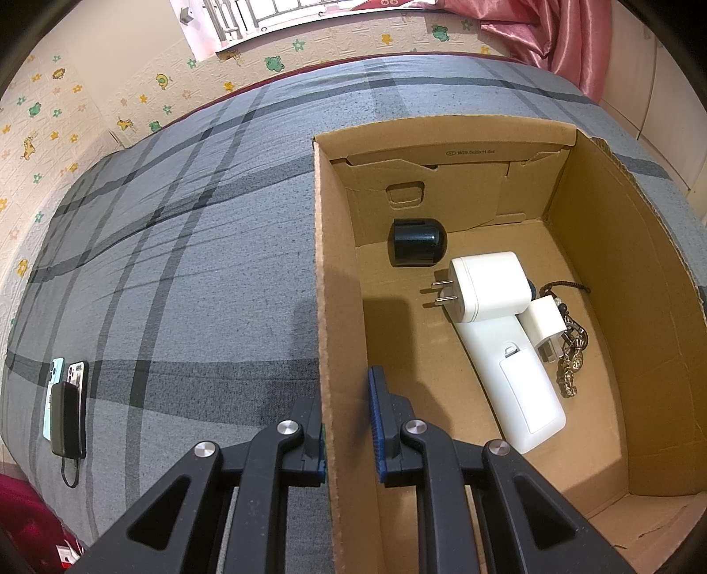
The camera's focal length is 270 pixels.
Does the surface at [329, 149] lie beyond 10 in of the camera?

no

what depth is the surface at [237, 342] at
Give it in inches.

Relative to the camera, the surface at [237, 342] sits at a depth of 8.8 in.

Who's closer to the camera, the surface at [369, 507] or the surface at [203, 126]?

Checking the surface at [369, 507] against the surface at [203, 126], the one with less depth is the surface at [369, 507].

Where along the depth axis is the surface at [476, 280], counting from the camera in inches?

The surface at [476, 280] appears at a camera distance of 6.3 in.

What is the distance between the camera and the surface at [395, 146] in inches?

From the viewpoint of this photo, the surface at [395, 146] is 6.2 in away.

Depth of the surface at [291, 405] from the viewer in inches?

Along the camera's viewing axis, the surface at [291, 405] is 7.4 in out.

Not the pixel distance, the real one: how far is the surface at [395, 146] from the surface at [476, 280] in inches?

The actual distance between the surface at [395, 146] and the surface at [476, 280] is close to 4.1 in.

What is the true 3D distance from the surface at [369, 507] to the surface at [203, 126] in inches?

A string stretched from the surface at [369, 507] to the surface at [203, 126] would measure 31.7 in.

